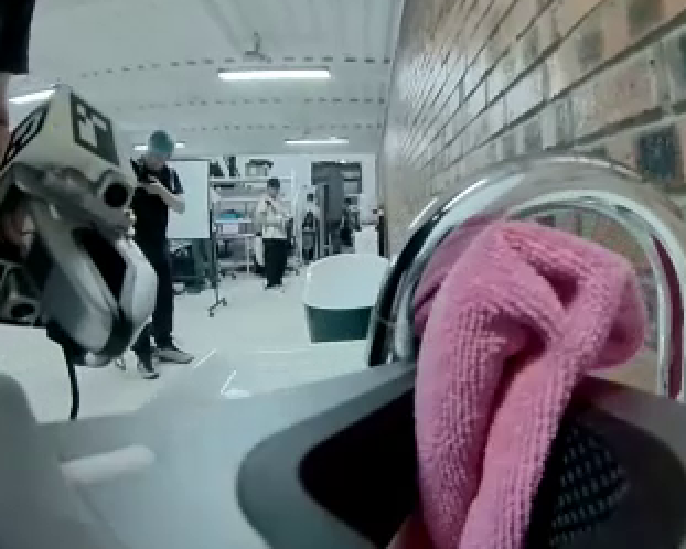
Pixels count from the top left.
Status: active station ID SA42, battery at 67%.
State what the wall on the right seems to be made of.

The wall on the right seems to be made of bricks.

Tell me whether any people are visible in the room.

Yes, there are people standing in the room.

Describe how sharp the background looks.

The background looks rather soft and blurry, with little fine detail.

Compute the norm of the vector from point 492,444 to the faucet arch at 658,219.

0.11 m

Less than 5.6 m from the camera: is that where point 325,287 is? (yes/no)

yes

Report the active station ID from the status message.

The active station ID is SA42.

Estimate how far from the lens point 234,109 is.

4.57 m

